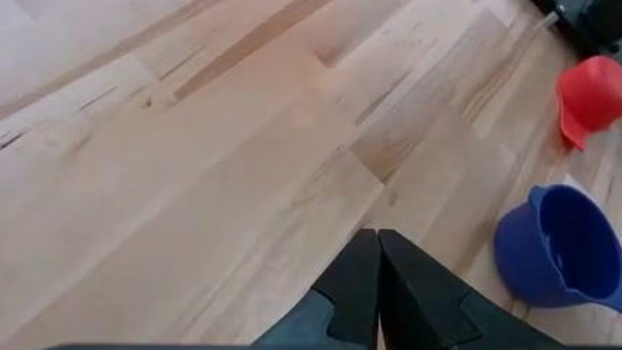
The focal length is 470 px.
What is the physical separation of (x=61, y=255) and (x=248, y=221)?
3.83 inches

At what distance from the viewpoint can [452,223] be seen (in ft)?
1.14

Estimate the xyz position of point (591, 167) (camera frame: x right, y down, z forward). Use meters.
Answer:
(0.286, -0.007, 0.457)

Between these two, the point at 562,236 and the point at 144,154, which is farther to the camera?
the point at 562,236

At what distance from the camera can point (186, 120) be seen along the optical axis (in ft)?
0.95

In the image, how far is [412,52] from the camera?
1.351ft

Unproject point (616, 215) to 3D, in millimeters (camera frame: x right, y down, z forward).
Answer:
(304, 40, 443)

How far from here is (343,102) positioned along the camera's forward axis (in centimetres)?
35.1

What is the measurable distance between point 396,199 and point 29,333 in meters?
0.23

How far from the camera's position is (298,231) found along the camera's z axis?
0.954 feet

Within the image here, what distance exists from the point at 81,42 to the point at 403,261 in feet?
0.88

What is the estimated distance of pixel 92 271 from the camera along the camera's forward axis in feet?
0.77

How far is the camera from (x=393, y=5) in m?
0.43

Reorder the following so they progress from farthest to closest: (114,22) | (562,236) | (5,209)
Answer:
(562,236) → (114,22) → (5,209)

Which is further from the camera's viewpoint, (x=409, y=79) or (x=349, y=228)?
(x=409, y=79)

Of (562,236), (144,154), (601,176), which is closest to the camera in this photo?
(144,154)

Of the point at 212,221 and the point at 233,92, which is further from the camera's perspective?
the point at 233,92

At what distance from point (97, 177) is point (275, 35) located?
0.552 ft

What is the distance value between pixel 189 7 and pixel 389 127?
169 millimetres

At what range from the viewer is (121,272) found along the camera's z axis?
0.24 metres

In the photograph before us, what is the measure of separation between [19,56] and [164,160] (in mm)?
96

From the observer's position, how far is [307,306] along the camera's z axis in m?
0.07

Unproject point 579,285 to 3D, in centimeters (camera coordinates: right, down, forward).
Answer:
(20.0, 8.3, 33.5)
